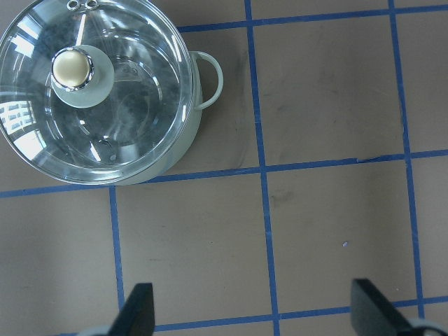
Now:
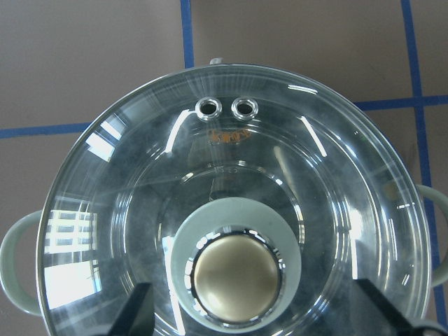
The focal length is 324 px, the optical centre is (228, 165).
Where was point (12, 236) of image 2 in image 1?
out of view
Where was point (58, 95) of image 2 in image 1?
[10, 23]
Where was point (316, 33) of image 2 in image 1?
out of view
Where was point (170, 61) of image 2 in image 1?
out of view
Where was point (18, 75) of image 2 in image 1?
out of view
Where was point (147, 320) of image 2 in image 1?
on the gripper
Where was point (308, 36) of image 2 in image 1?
out of view
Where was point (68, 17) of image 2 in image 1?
out of view
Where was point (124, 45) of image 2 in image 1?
out of view
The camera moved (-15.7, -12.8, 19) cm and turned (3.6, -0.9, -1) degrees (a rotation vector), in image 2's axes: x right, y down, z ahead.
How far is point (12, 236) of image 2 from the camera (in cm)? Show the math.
Match in image 1: out of view, so can't triangulate
Depth ≈ 21.6 cm
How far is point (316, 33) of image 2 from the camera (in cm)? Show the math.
Match in image 1: out of view, so can't triangulate
Depth ≈ 34.9 cm
